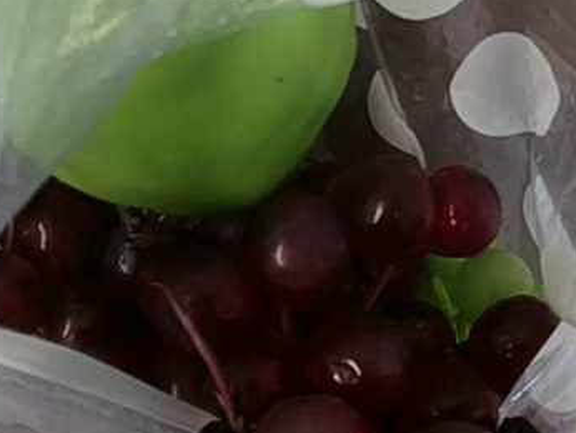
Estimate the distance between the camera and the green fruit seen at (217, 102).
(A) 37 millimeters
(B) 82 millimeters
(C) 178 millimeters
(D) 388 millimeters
(B) 82 millimeters
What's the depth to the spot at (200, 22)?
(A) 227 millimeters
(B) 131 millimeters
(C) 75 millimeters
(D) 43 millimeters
(C) 75 millimeters
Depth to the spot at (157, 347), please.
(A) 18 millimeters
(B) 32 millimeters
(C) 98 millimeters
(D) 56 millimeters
(C) 98 millimeters
